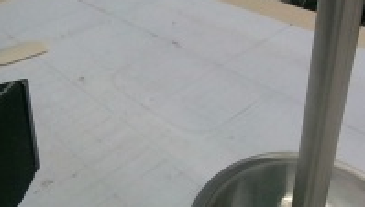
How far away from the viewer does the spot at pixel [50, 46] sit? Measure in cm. It's about 49.2 centimeters away.
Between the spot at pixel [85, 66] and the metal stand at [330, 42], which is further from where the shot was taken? The spot at pixel [85, 66] is further.
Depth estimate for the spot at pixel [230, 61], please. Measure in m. Looks like 0.434 meters.
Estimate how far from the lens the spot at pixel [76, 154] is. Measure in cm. Maybe 32.9 centimeters.
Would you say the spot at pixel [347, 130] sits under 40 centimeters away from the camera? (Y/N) Y
